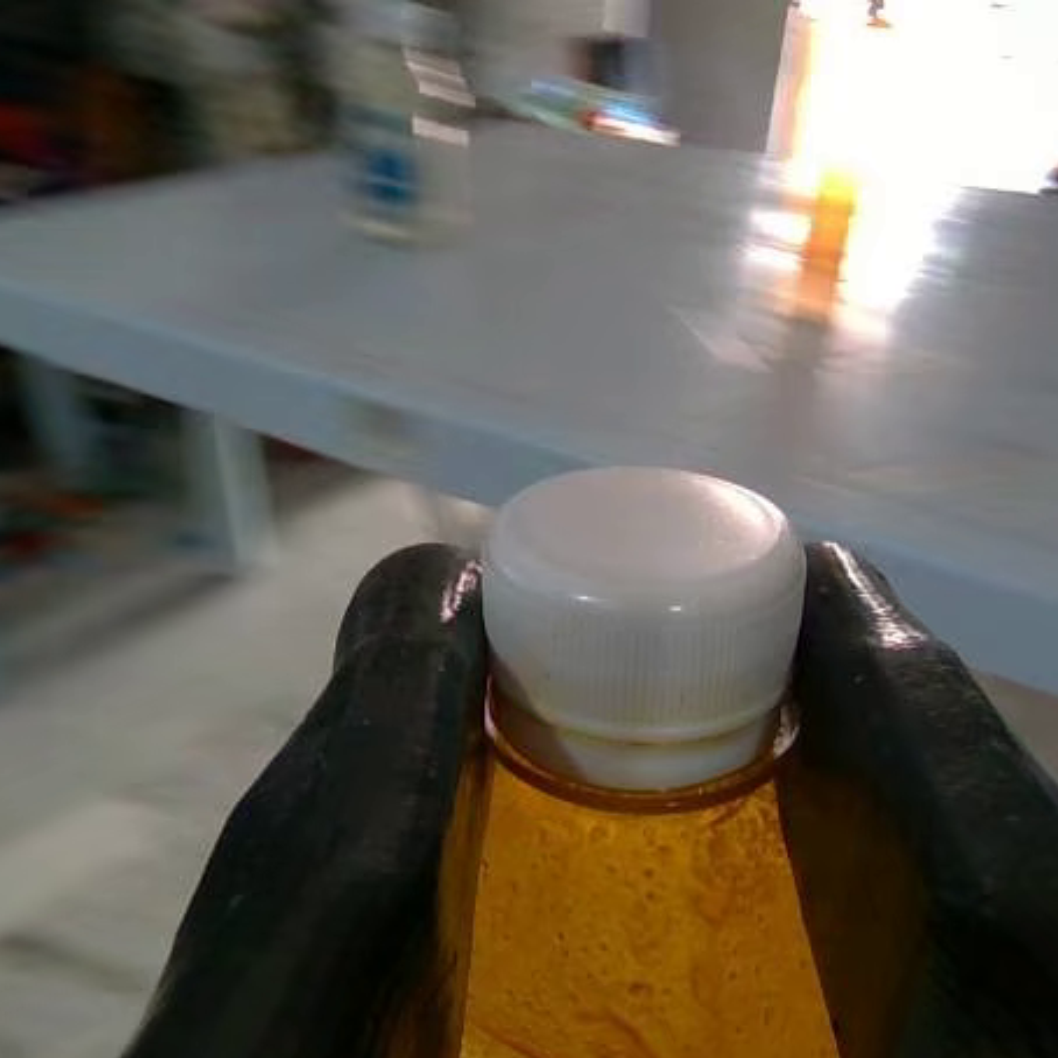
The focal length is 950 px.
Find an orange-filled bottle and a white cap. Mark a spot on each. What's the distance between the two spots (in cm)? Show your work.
Orange-filled bottle: pixel (639, 979), depth: about 9.0 cm
White cap: pixel (639, 588), depth: about 7.4 cm
Difference in the image plane: about 3.8 cm
Depth difference = 9.0 - 7.4 = 1.6 cm
Straight-line distance = sqrt(difference in the image plane^2 + depth difference^2) = sqrt(3.8^2 + 1.6^2) = 4.1 cm
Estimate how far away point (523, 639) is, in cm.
7.7
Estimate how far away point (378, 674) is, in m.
0.071
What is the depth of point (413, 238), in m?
0.644
